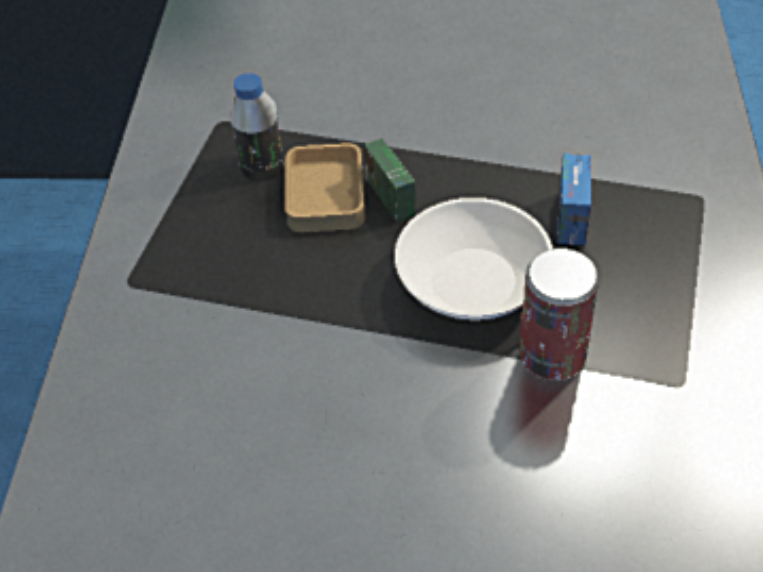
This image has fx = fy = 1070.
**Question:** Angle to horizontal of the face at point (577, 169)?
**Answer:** 0°

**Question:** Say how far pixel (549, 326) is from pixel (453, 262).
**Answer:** 19.2cm

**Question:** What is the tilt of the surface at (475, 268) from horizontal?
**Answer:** 0°

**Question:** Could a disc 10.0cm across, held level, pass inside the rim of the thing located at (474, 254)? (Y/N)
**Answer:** Y

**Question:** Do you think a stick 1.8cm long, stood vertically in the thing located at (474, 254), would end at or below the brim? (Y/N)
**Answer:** Y

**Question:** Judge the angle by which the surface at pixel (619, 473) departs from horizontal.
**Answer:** 0°

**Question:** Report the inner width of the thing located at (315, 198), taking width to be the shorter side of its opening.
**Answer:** 7.7cm

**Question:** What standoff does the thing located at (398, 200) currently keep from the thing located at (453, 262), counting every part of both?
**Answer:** 3.3cm

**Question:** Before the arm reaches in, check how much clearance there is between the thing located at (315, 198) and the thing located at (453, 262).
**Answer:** 6.9cm

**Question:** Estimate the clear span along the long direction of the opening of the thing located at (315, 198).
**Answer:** 10.6cm

